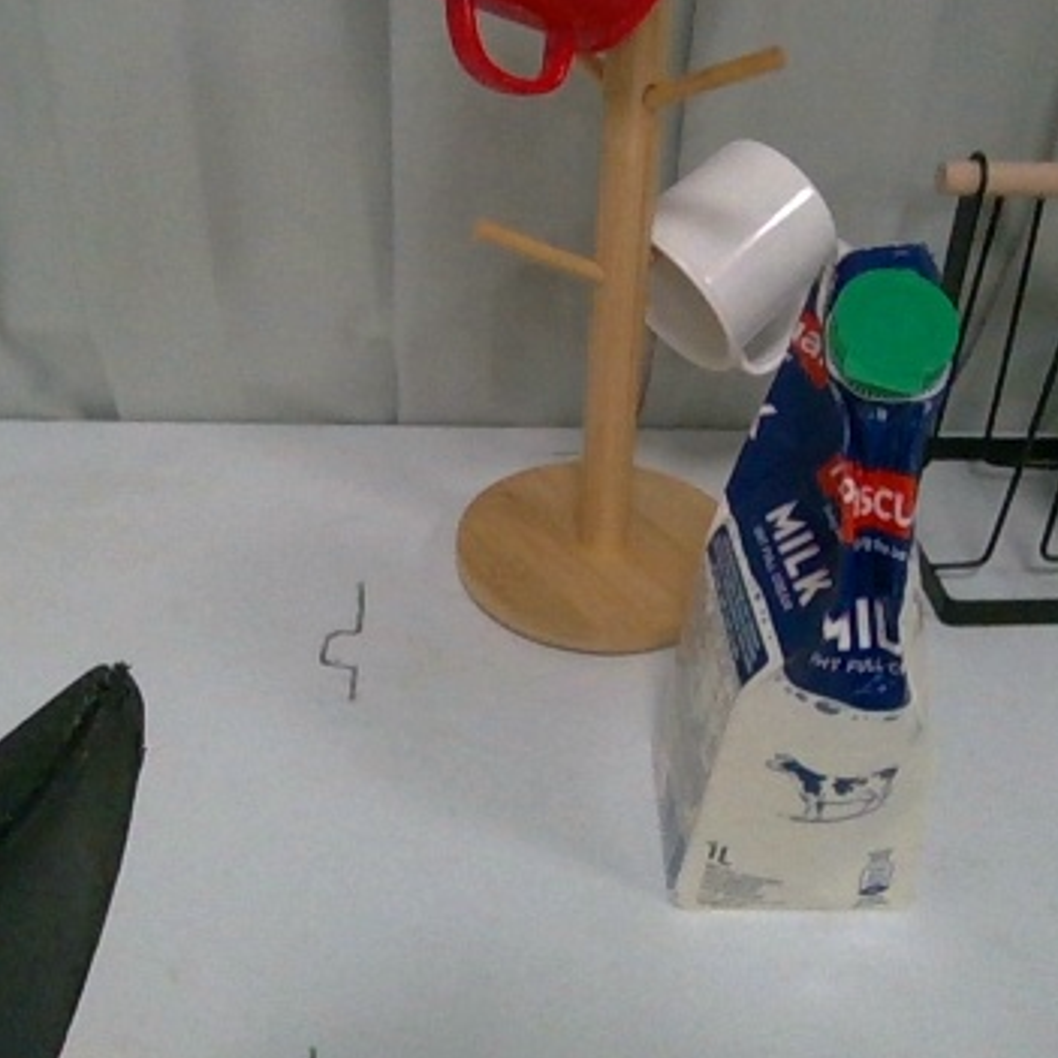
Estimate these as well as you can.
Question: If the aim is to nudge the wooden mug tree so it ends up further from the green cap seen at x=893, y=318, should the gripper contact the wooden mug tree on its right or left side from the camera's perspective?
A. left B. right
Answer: B

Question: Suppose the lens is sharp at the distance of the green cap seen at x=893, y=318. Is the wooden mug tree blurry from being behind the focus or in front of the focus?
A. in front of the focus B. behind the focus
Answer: B

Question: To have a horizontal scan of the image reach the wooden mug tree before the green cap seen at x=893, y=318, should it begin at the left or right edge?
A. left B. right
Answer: A

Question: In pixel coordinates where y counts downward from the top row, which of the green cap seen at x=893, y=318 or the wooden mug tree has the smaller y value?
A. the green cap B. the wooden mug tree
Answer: A

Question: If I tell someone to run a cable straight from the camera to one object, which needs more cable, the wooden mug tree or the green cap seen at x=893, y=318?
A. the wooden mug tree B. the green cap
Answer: A

